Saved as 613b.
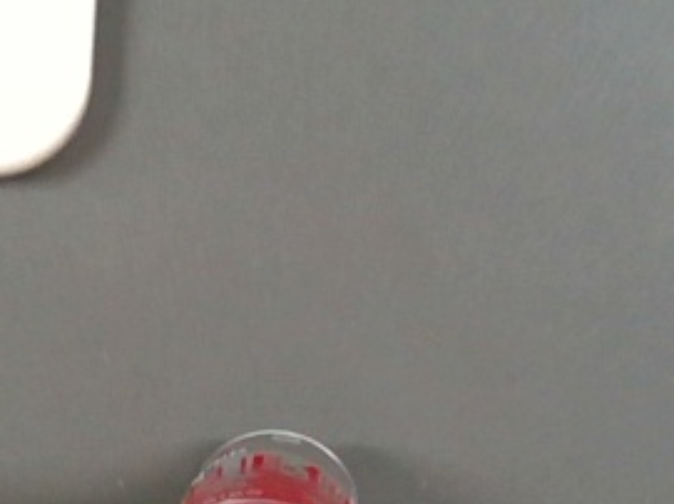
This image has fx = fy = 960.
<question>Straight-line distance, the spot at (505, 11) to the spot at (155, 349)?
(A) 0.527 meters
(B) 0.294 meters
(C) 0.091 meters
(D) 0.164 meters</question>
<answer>D</answer>
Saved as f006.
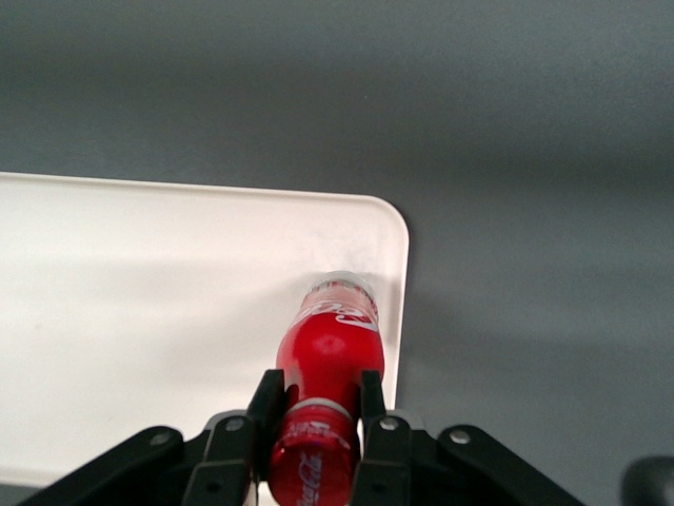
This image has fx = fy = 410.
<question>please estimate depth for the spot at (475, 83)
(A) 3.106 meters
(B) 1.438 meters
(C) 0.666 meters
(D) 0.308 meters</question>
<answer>D</answer>
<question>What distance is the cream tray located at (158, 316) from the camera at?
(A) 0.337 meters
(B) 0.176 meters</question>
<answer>A</answer>
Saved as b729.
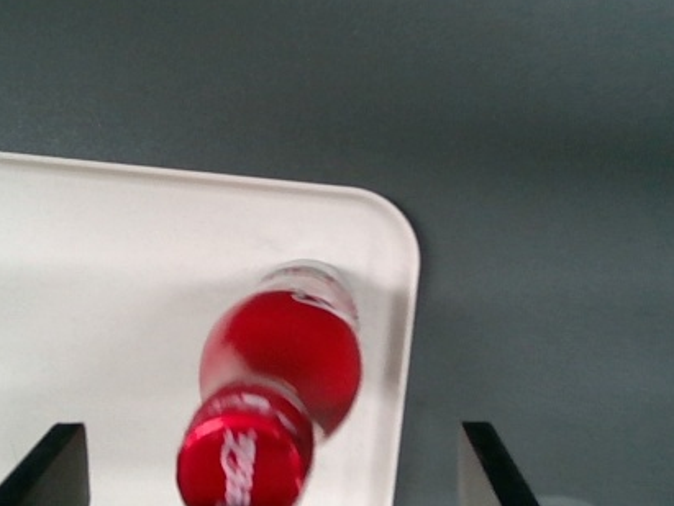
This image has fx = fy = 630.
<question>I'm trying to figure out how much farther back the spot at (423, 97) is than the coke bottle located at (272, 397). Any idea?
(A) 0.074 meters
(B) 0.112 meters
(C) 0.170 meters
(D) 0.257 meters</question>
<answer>C</answer>
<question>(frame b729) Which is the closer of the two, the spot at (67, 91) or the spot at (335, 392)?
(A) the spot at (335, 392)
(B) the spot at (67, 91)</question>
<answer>A</answer>
